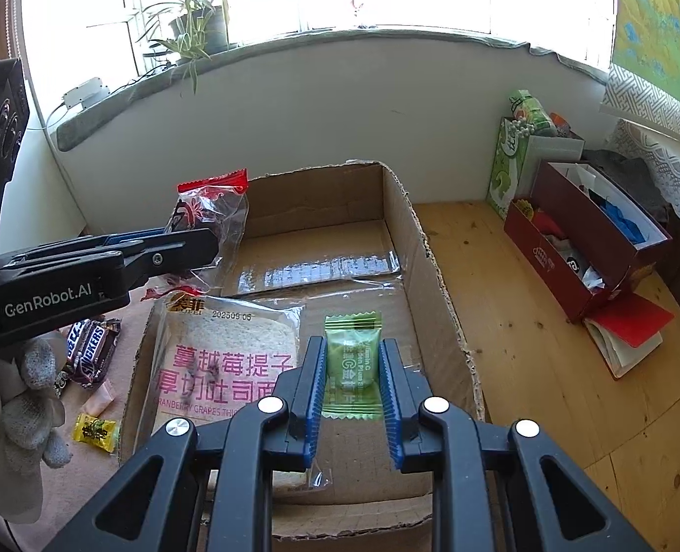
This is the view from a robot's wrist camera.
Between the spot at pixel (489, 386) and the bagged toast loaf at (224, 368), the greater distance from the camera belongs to the spot at pixel (489, 386).
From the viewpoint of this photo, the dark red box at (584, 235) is 44.7 cm away.
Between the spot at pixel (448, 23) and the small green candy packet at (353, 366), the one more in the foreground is the small green candy packet at (353, 366).
